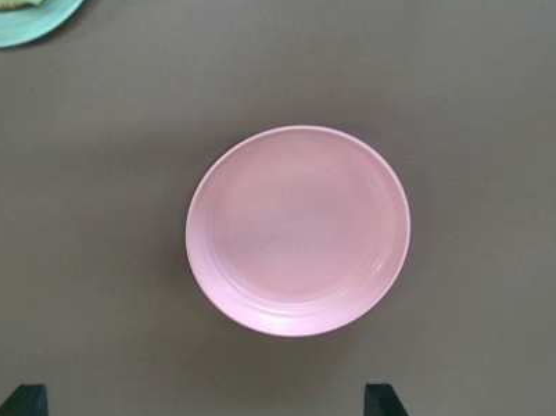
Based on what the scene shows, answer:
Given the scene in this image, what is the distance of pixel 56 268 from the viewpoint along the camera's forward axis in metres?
0.491

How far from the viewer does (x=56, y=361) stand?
521 mm

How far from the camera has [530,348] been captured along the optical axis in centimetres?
56.5

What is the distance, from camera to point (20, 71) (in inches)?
17.06

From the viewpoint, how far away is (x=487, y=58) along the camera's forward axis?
18.43 inches

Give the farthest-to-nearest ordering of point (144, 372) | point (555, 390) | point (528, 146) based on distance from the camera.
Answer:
point (555, 390) → point (144, 372) → point (528, 146)

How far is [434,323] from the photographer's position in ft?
1.792

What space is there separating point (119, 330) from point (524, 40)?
0.451 metres

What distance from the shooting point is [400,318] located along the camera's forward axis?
0.541 m

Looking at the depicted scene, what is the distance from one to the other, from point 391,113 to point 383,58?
47mm

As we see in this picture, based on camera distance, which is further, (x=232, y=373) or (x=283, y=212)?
(x=232, y=373)

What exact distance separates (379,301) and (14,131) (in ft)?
1.220

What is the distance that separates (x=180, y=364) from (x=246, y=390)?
73 mm

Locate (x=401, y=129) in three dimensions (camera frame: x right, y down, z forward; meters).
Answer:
(0.108, -0.070, 0.481)

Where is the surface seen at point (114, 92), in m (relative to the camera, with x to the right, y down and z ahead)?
(-0.140, -0.099, 0.446)

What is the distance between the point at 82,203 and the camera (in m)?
0.474

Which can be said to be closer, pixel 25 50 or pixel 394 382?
pixel 25 50

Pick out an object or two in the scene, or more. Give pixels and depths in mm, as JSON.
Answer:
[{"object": "pink plate", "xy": [298, 230], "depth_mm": 499}]
